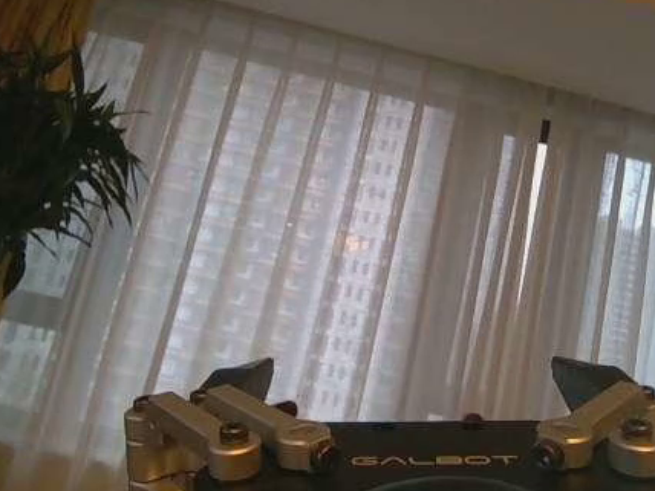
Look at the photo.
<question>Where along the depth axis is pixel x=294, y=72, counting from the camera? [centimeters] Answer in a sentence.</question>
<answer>Pixel x=294, y=72 is at a depth of 250 centimeters.</answer>
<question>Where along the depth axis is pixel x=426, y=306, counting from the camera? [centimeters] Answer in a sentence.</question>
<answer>Pixel x=426, y=306 is at a depth of 239 centimeters.</answer>
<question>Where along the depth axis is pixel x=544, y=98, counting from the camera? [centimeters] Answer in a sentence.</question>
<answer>Pixel x=544, y=98 is at a depth of 252 centimeters.</answer>
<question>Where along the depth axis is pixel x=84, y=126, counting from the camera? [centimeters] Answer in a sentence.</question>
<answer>Pixel x=84, y=126 is at a depth of 171 centimeters.</answer>
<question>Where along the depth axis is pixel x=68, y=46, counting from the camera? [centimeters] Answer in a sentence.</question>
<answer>Pixel x=68, y=46 is at a depth of 226 centimeters.</answer>
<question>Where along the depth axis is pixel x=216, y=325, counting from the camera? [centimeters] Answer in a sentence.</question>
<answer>Pixel x=216, y=325 is at a depth of 236 centimeters.</answer>
